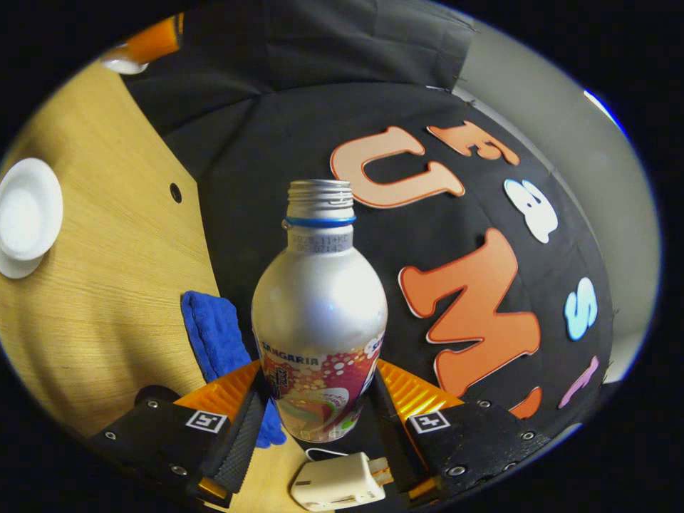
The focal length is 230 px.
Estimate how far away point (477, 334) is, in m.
0.341
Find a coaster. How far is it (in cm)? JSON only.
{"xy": [154, 394], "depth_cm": 15.3}
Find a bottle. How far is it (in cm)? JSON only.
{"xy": [319, 306], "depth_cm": 8.2}
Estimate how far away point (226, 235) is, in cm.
52.0
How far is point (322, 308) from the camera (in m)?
0.082
